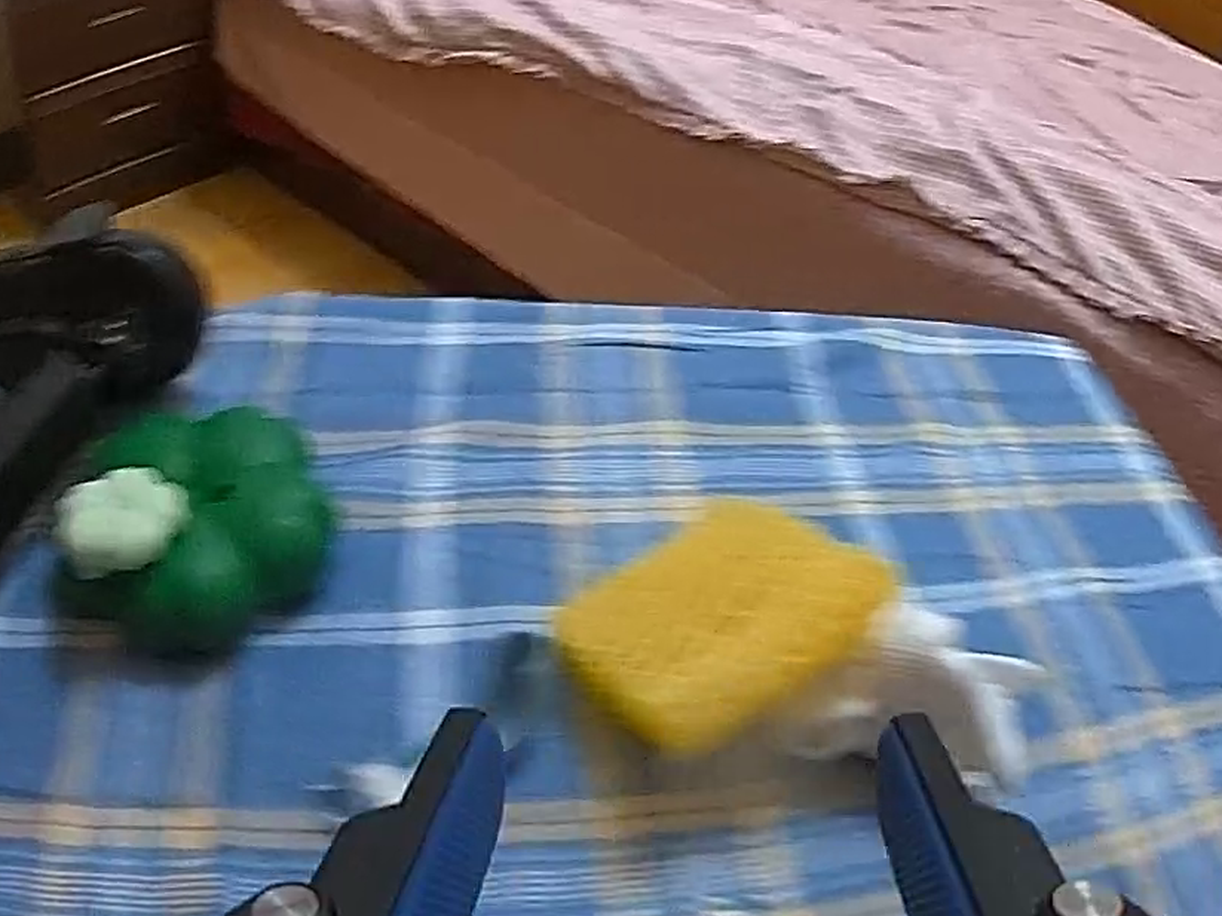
Camera's view: is leftward or rightward the way to push the yellow sponge so it ends up touching the green plush toy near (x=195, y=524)?
(A) leftward
(B) rightward
-> (A)
Suppose the left side of the image were blacked out. Would the green plush toy be hidden?
(A) yes
(B) no
-> (A)
